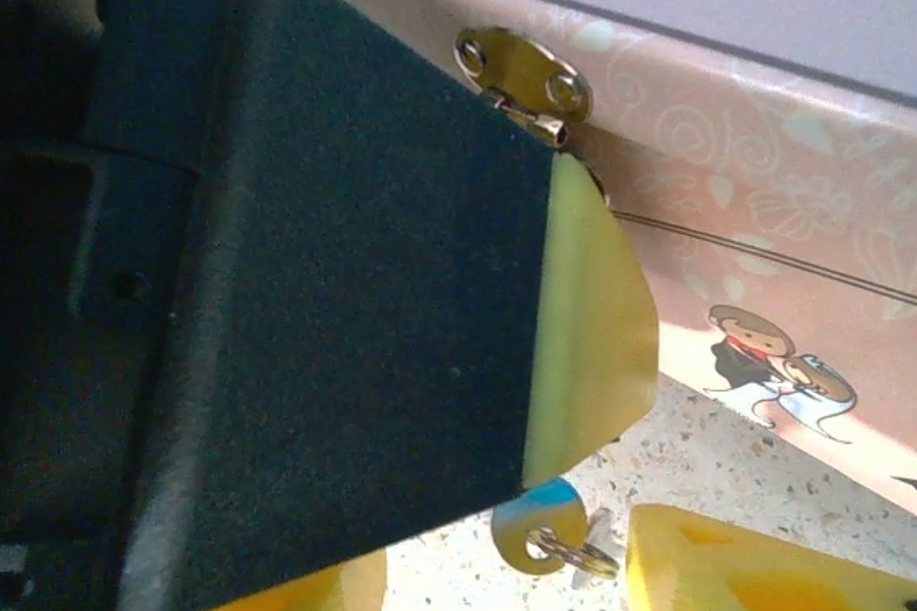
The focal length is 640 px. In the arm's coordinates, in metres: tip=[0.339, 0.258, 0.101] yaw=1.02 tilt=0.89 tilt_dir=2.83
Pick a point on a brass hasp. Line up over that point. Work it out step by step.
Brass hasp: at (524, 72)
Going straight down, the gripper lands at: (504, 536)
Error right in the picture ≈ 0.013 m
Error up in the picture ≈ 0.056 m
Picture right, in the arm's axes = (cos(yaw), sin(yaw)) = (cos(1.02), sin(1.02)) = (0.523, 0.852)
Picture up, in the arm's axes = (-sin(yaw), cos(yaw)) = (-0.852, 0.523)
Move = error right × picture right + error up × picture up = 0.013 × (0.523, 0.852) + 0.056 × (-0.852, 0.523) = (-0.041, 0.040) m
Goal = tip + move = (0.339, 0.258) + (-0.041, 0.040) = (0.298, 0.298) m
Distance to move = √((-0.041)² + 0.040²) = 0.057 m
Lined up already (within 0.02 m)? 0.057 ≥ 0.02, so no
